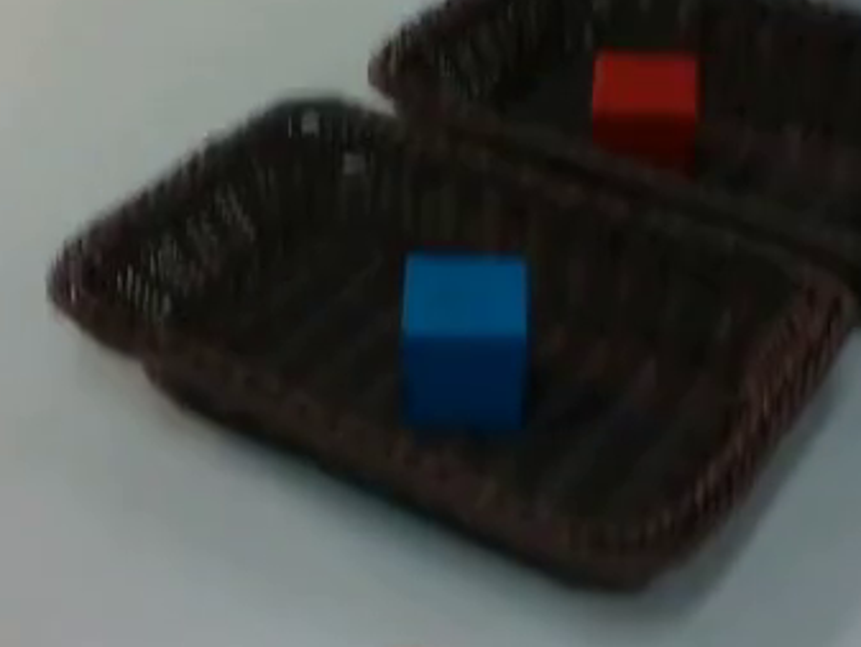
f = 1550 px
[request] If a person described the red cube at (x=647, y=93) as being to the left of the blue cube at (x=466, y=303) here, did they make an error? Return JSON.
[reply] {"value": "yes"}
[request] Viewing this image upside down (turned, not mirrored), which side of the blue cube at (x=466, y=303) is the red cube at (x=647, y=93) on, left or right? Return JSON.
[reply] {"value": "left"}
